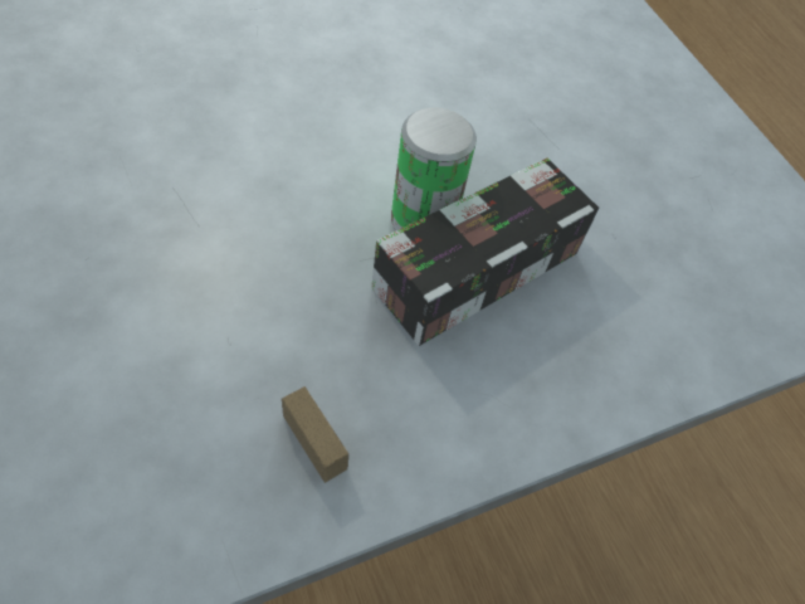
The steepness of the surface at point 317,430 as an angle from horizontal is 0°.
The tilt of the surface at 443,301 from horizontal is 89°.
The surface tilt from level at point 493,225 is 0°.
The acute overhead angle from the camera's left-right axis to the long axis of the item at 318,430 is 57°.
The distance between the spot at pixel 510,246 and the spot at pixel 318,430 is 226mm.
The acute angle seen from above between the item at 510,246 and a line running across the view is 36°.
